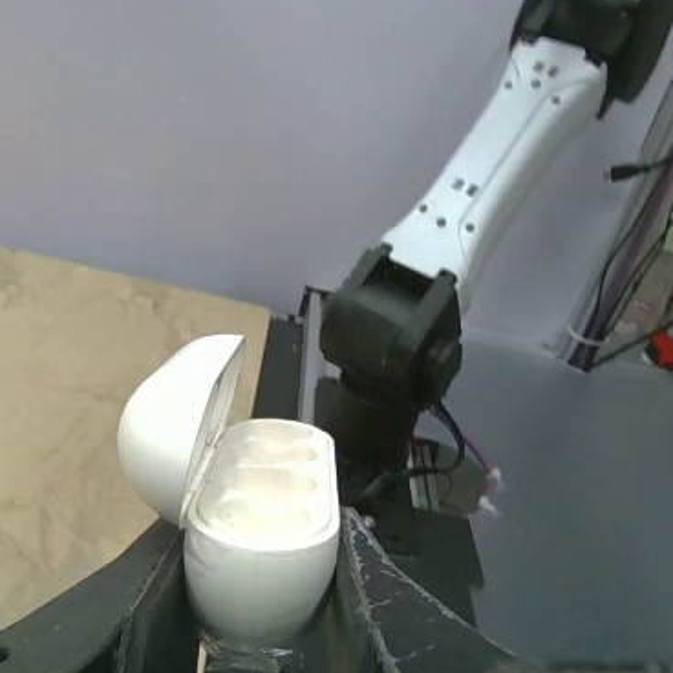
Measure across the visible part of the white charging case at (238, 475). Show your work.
True size ≈ 5.1 cm
Endpoints: (177, 353), (309, 617)
Size in pixels = √((309 - 177)² + (617 - 353)²) = 295 px
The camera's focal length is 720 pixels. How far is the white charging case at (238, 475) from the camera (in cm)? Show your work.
Distance from the camera = focal length × true size / size in pixels = 720 × 5.1 / 295 = 12.4 cm
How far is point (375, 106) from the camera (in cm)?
66.6
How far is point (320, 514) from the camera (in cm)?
11.3
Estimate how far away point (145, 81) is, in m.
0.66
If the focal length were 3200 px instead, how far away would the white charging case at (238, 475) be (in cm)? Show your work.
Distance from the camera = focal length × true size / size in pixels = 3200 × 5.1 / 295 = 55.3 cm
